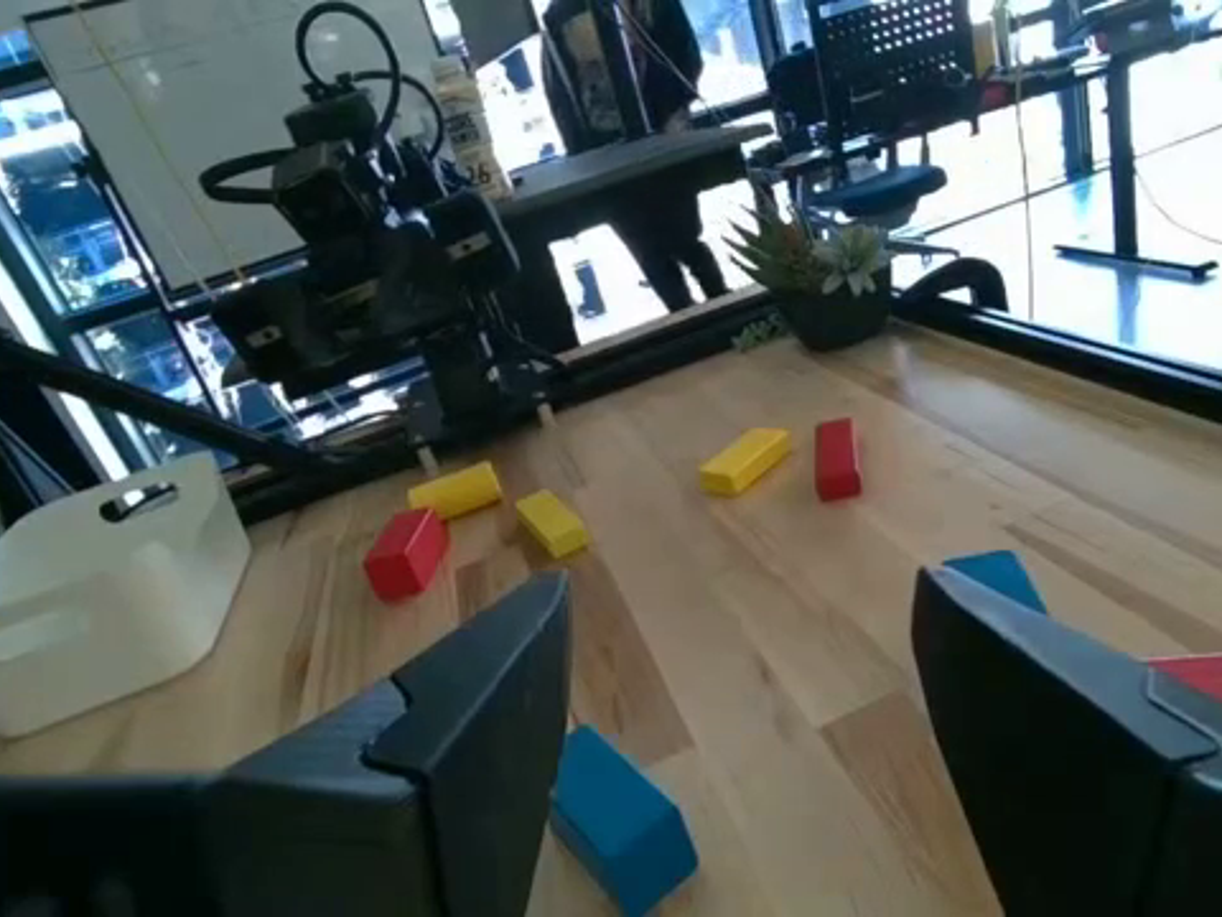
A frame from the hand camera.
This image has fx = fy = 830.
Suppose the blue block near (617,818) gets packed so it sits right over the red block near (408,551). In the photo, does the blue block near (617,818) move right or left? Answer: left
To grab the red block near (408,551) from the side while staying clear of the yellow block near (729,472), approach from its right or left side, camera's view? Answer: left
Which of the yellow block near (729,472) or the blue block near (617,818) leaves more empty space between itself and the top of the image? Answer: the blue block
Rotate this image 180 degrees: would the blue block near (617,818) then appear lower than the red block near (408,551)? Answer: no
